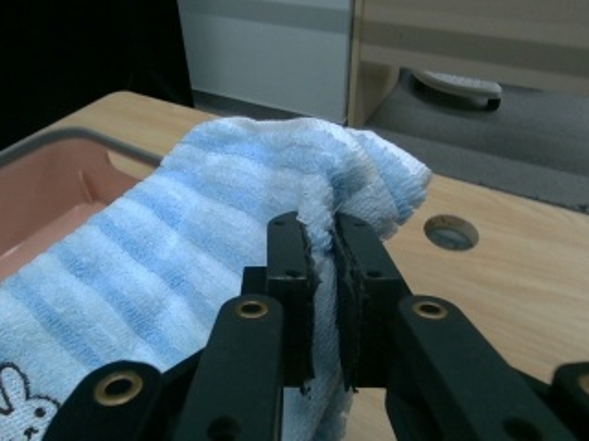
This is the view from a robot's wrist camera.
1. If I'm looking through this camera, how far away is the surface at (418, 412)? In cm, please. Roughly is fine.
Roughly 6 cm.
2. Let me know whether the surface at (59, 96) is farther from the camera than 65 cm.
yes
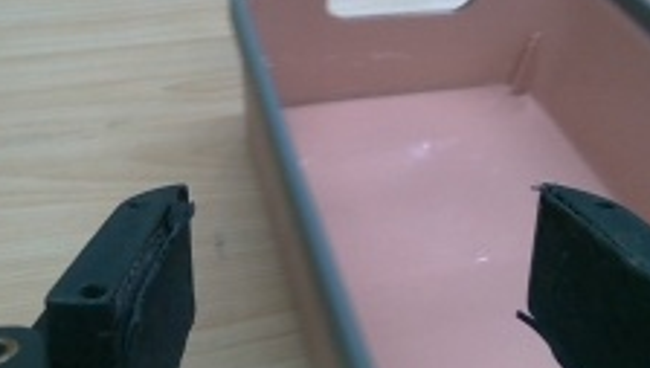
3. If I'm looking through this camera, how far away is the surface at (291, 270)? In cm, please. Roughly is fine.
Roughly 26 cm.
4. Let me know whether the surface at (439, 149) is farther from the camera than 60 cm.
no
